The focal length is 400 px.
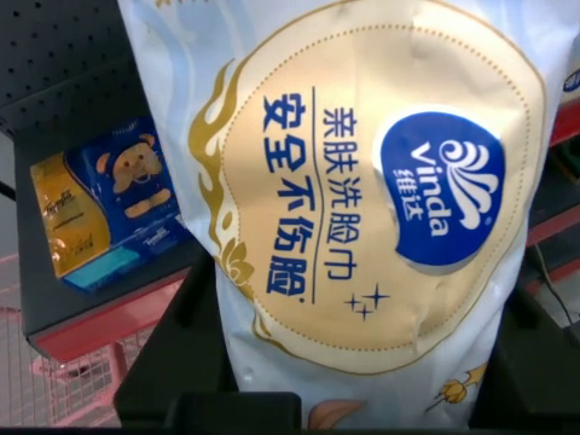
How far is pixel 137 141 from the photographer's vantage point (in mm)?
415

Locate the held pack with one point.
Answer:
[373,206]

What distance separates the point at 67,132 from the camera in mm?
530

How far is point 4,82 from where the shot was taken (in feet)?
1.615

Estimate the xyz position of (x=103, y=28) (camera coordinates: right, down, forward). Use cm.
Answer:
(-21.9, -22.2, 48.2)

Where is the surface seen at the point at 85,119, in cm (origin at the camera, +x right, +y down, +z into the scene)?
(-26.7, -12.8, 53.6)

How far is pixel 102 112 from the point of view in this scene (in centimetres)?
53.5

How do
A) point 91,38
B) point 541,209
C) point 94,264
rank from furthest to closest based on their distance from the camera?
point 541,209 > point 91,38 > point 94,264

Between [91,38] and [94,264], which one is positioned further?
[91,38]

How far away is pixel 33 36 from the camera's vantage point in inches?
18.35

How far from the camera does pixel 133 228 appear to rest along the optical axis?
0.365 m

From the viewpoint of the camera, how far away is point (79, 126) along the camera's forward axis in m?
0.531

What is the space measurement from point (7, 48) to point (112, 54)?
0.107 meters

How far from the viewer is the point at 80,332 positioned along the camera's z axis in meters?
0.400

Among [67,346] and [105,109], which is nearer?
[67,346]

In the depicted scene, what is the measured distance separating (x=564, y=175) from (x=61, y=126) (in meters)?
0.891

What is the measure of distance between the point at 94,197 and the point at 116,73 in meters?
0.219

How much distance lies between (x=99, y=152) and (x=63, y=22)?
0.171 meters
